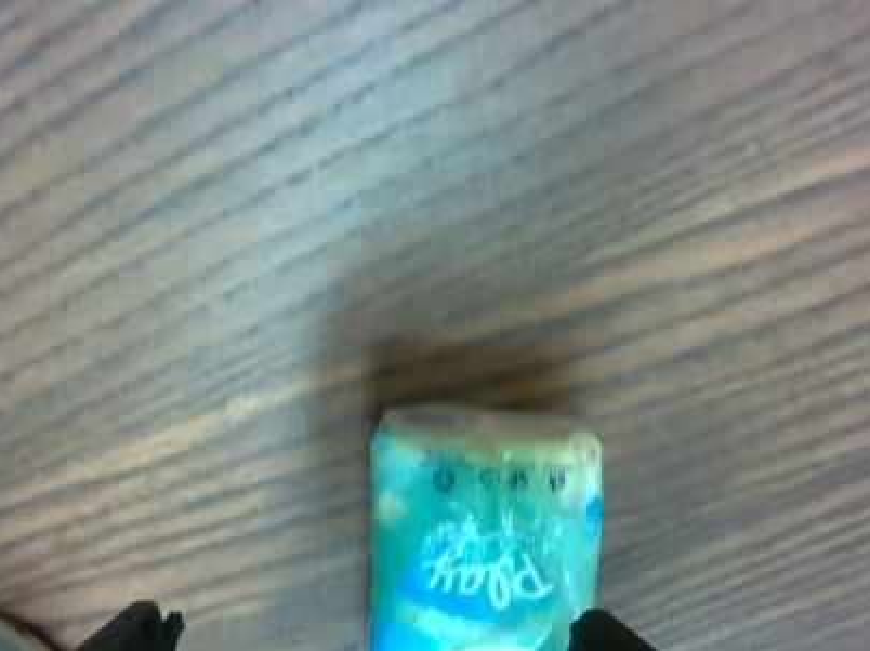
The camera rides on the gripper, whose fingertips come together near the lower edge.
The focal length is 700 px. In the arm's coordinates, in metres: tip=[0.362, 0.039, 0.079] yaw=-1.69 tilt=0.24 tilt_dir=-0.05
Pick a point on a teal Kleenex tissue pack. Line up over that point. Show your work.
Teal Kleenex tissue pack: pixel (485, 576)
Going straight down, the gripper lands at: (394, 506)
Gap right in the image ≈ 0.019 m
Gap up in the image ≈ -0.013 m
Image right, in the arm's axes = (cos(yaw), sin(yaw)) = (cos(-1.69), sin(-1.69)) = (-0.119, -0.993)
Image up, in the arm's axes = (-sin(yaw), cos(yaw)) = (0.993, -0.119)
Move = gap right · image right + gap up · image up = 0.019 · (-0.119, -0.993) + (-0.013) · (0.993, -0.119) = (-0.015, -0.017) m
Goal = tip + move = (0.362, 0.039) + (-0.015, -0.017) = (0.347, 0.022) m
Length of the move = √((-0.015)² + (-0.017)²) = 0.023 m
Lined up before the move (within 0.02 m)? 0.023 ≥ 0.02, so no
